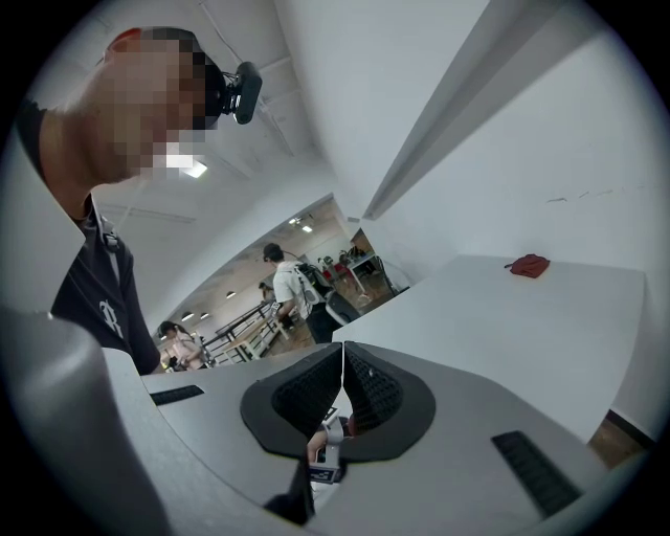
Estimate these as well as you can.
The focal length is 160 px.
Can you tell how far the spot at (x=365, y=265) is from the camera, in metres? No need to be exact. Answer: That's 3.58 m.
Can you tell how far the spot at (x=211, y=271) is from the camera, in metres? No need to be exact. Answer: That's 2.16 m.
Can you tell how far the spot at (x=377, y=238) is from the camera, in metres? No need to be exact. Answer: That's 2.18 m.
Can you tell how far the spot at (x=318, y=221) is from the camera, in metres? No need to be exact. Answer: That's 4.31 m.
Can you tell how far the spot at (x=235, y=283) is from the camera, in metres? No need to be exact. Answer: That's 4.28 m.
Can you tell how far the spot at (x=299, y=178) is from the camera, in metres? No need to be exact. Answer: That's 2.13 m.
